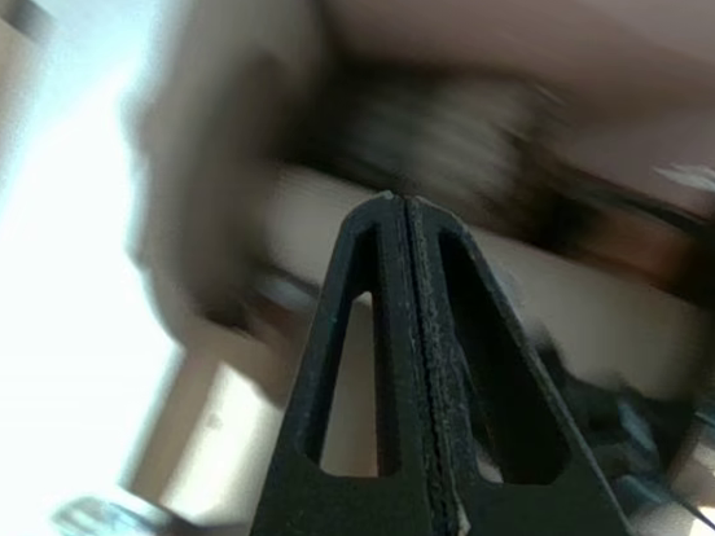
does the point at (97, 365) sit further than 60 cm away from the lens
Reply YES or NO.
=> YES.
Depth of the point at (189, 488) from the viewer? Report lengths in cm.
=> 129.1 cm.
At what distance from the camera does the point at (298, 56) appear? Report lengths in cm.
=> 120.1 cm.
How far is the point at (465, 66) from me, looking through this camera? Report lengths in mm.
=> 1194 mm.
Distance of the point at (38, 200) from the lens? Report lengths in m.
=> 0.799 m.
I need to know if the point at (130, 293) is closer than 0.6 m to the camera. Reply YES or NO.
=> NO.
